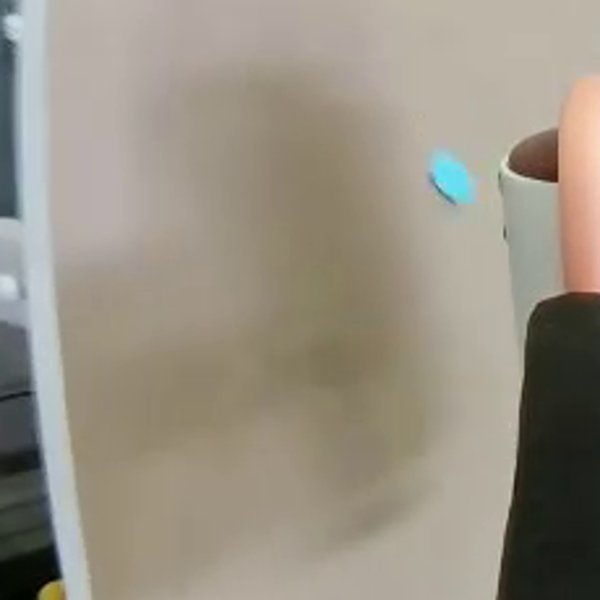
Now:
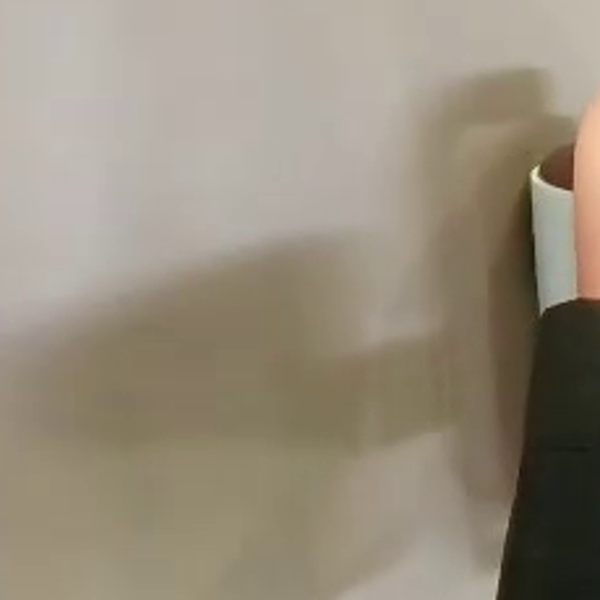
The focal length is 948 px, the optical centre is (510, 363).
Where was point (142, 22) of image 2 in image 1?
out of view
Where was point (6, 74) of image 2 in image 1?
out of view
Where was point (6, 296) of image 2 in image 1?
out of view
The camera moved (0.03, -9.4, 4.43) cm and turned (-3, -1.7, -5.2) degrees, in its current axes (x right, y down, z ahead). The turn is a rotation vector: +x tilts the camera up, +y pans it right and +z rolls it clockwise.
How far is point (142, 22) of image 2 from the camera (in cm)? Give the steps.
Match in image 1: out of view, so can't triangulate
Estimated depth ≈ 14.5 cm
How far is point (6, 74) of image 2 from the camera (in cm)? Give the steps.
Match in image 1: out of view, so can't triangulate
Estimated depth ≈ 12.9 cm
